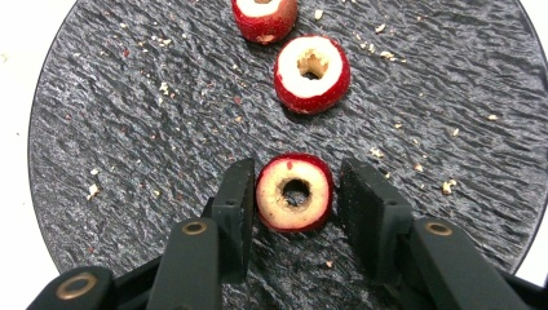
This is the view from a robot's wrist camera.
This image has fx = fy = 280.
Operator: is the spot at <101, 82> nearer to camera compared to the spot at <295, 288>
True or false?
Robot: false
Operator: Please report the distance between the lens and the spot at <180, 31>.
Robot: About 13.6 centimeters from the camera.
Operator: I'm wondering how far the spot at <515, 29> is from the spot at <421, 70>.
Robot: roughly 3.3 centimeters
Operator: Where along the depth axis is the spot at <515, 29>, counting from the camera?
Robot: Approximately 10.4 centimeters.
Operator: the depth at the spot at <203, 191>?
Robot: Looks like 12.4 centimeters.
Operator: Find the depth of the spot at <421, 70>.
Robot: About 11.5 centimeters from the camera.
